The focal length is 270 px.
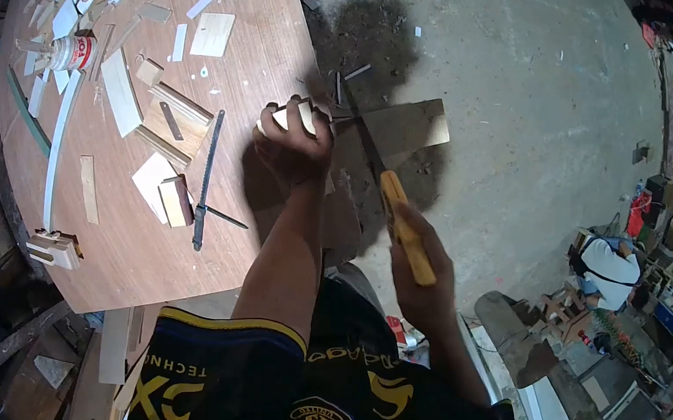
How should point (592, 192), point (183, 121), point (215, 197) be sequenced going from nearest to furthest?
point (183, 121) → point (215, 197) → point (592, 192)

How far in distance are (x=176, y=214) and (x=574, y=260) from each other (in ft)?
9.306

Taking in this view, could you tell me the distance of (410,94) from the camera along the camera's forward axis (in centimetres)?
117.2

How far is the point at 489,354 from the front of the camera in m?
1.780

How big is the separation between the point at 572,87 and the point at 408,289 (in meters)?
2.050

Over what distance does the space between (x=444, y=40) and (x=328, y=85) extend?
24.89 inches

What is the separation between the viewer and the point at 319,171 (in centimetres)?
41.1

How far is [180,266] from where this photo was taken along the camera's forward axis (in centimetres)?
57.4

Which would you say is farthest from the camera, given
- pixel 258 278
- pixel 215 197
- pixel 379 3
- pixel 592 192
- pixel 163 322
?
pixel 592 192

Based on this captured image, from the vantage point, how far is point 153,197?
502mm

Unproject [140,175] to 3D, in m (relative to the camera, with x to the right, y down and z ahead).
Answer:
(-0.434, -0.081, 0.476)

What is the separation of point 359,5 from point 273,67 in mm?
915

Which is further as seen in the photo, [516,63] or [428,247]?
[516,63]

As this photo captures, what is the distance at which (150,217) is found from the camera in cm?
51.8

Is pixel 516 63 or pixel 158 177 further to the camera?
pixel 516 63

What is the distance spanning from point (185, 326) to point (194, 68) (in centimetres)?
45.5

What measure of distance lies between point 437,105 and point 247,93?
1.138 ft

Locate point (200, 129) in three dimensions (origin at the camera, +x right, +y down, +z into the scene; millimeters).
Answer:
(-263, -157, 454)

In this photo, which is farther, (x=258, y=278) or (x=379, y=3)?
(x=379, y=3)

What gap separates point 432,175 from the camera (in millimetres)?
1365

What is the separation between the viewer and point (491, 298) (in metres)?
1.875

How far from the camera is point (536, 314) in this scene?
2.067 m

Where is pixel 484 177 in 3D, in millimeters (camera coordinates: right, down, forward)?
(875, -199, 1409)
